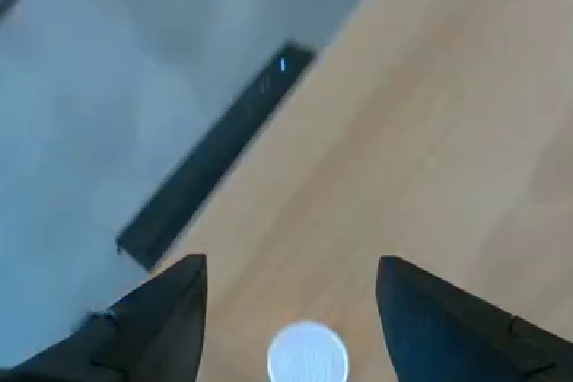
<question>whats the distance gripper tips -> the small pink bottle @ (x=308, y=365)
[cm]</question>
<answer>The gap from the gripper tips to the small pink bottle @ (x=308, y=365) is around 5.9 cm.</answer>
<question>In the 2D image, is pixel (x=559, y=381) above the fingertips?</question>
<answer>No.</answer>
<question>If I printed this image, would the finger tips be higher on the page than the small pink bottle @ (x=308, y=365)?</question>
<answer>Yes.</answer>
